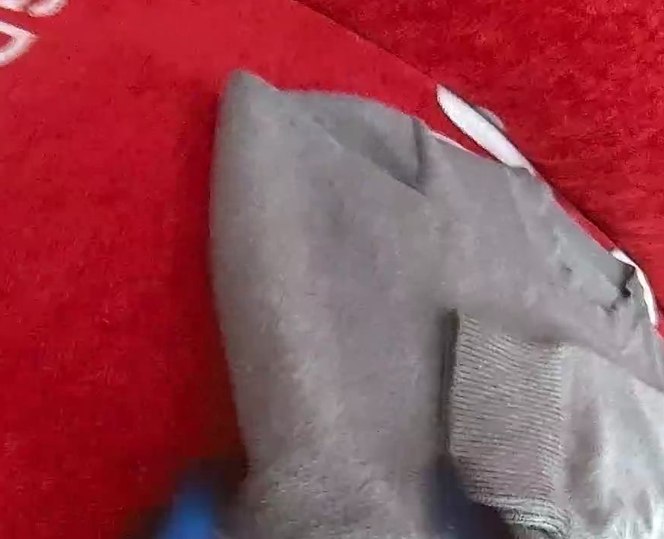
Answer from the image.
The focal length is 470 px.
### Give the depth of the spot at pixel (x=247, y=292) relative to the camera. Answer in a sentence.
The depth is 13.0 cm.

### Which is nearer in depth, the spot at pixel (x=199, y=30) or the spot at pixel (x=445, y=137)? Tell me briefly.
The spot at pixel (x=199, y=30), it seems.

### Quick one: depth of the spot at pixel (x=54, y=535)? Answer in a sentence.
It's 9.2 cm away.

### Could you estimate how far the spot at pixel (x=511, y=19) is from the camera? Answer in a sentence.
I'd say 19.9 cm.

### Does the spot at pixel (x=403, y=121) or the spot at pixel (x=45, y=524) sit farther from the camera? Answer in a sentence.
The spot at pixel (x=403, y=121) lies farther out.

